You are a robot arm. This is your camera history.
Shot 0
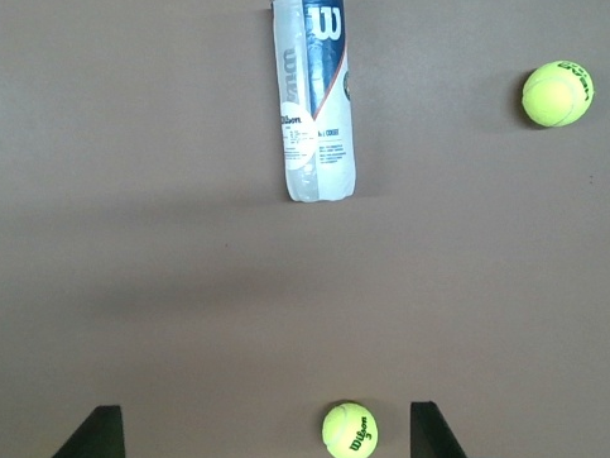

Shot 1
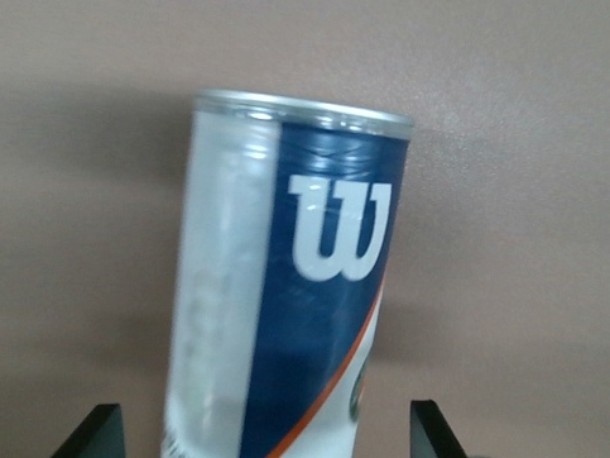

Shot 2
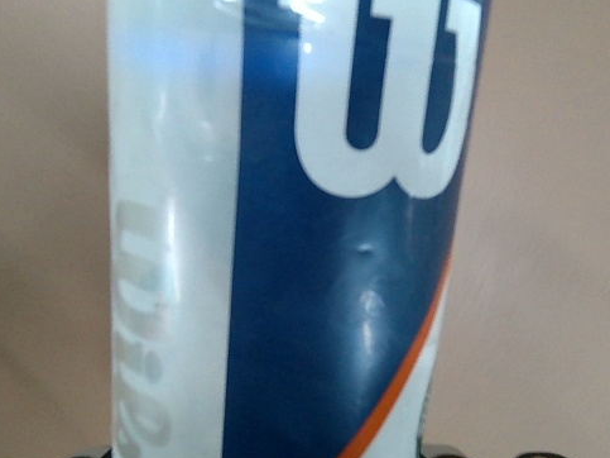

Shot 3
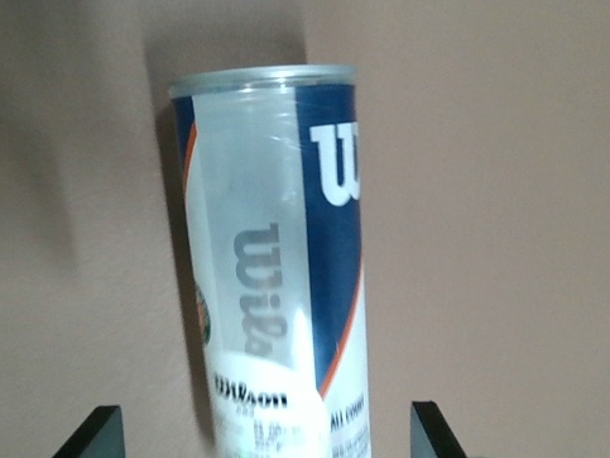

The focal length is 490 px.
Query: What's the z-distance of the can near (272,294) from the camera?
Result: 6.7 inches
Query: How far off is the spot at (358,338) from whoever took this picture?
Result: 7.4 inches
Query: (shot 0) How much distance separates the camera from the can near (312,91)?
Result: 18.2 inches
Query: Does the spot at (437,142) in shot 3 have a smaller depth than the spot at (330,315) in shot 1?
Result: no
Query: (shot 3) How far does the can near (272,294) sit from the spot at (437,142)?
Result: 5.2 inches
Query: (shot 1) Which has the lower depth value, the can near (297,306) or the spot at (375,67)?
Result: the can near (297,306)
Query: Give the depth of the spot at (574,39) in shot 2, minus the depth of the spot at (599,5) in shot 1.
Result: 2.5 inches
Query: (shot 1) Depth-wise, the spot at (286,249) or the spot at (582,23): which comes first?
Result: the spot at (286,249)
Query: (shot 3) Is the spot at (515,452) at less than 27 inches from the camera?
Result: yes
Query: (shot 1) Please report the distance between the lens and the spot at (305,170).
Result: 5.1 inches
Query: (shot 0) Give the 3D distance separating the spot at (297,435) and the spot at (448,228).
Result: 12.9 inches
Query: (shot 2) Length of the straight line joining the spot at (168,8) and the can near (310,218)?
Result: 1.9 inches
